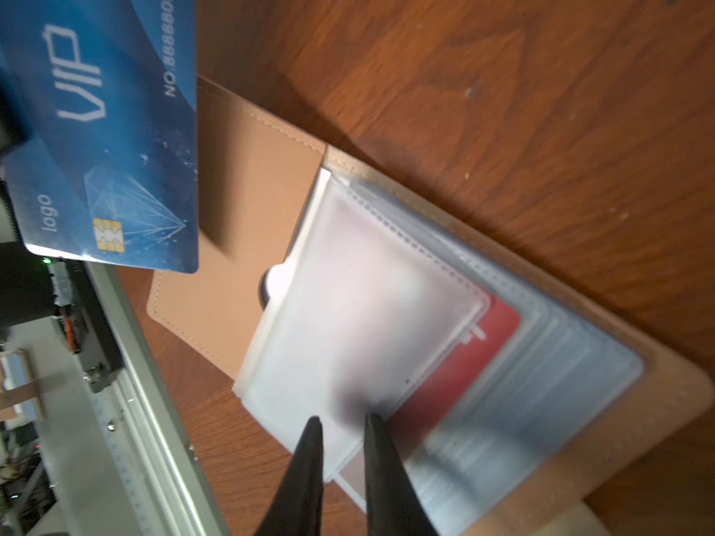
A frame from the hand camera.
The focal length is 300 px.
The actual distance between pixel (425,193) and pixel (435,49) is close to 3.1 centimeters.
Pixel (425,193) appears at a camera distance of 8.1 centimeters.
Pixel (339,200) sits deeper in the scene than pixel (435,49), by 2.1 centimeters.
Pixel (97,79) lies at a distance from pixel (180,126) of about 2.1 centimeters.
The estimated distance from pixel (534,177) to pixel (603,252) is 2.0 centimeters.
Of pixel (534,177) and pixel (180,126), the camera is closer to pixel (534,177).
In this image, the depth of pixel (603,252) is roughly 6.5 centimeters.
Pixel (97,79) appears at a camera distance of 8.0 centimeters.
